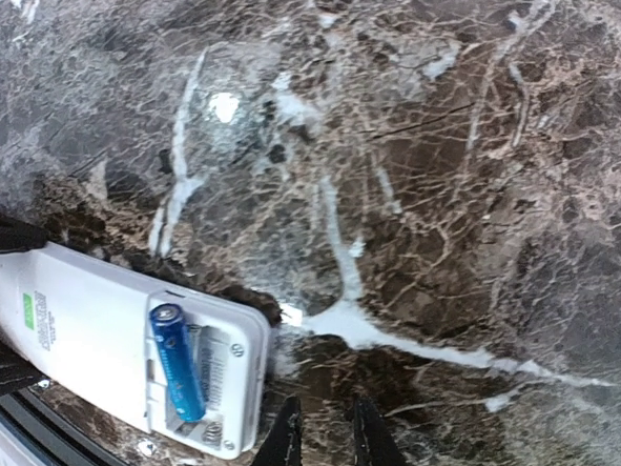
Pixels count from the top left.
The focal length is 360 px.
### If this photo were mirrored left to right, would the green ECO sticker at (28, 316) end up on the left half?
no

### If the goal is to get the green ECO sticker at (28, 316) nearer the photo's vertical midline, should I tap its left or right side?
left

